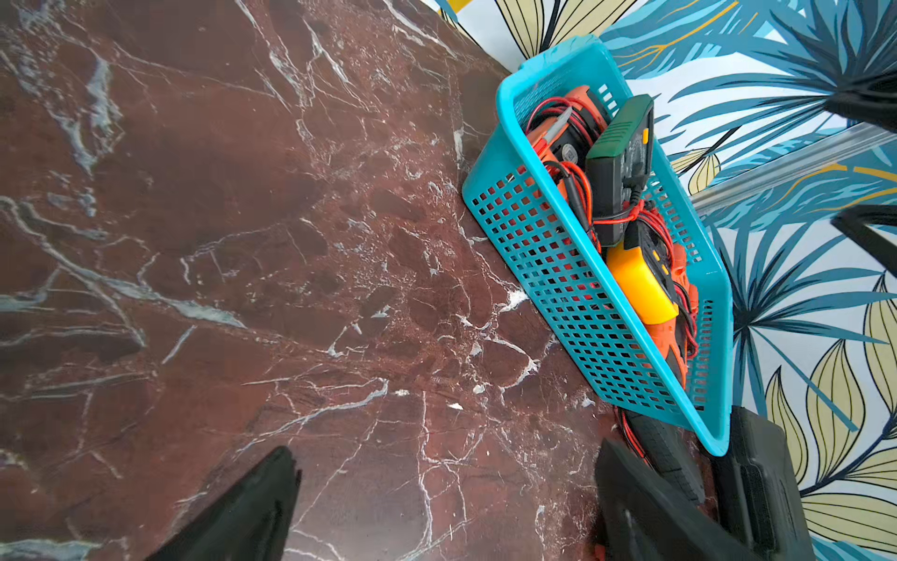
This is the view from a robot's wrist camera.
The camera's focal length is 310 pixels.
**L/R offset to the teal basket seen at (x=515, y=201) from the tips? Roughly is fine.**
6 cm to the right

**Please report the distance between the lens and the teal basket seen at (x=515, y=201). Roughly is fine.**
26 cm

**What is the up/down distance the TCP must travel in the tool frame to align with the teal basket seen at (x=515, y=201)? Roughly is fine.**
2 cm up

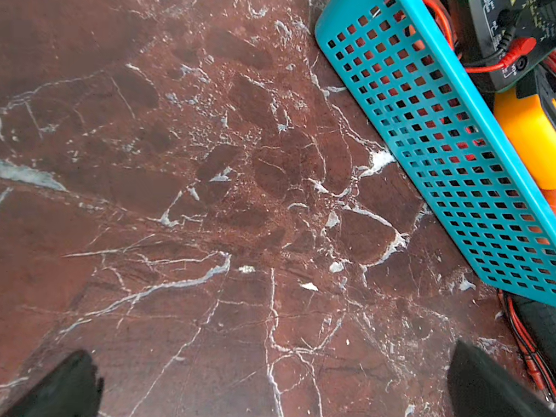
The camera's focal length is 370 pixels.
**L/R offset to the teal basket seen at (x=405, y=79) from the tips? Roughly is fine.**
9 cm to the right

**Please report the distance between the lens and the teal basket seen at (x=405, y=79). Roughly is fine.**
26 cm

